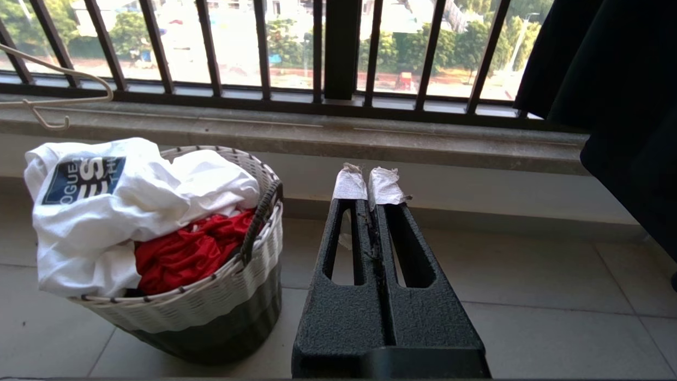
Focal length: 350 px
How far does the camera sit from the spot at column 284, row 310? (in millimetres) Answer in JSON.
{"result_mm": 814}
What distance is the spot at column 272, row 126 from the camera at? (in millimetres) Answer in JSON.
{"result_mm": 891}
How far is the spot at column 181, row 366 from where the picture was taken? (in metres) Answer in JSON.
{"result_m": 0.711}
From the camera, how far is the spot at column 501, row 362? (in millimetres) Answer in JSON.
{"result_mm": 745}
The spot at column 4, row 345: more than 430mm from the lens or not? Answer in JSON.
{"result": true}
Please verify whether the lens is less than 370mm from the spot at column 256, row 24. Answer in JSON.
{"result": false}
